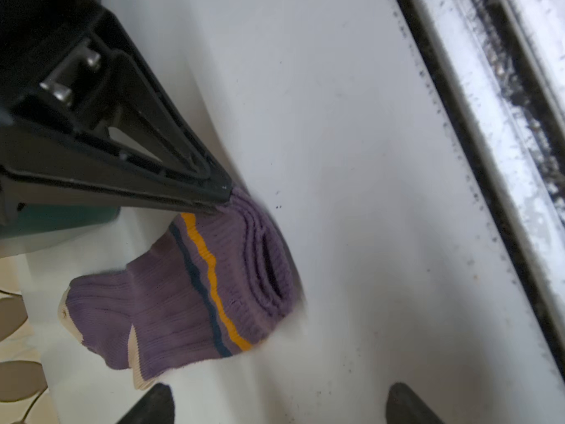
Operator: Is the closest approach of the TCP's axis to the cuff at 272,273 within 3 centimetres? Write 1 for yes and 0 for no.
Robot: 1
Operator: Report the distance the cuff at 272,273 lies ahead of the fingertips along the gripper's heading. Answer in cm.
Robot: Still 5.5 centimetres.
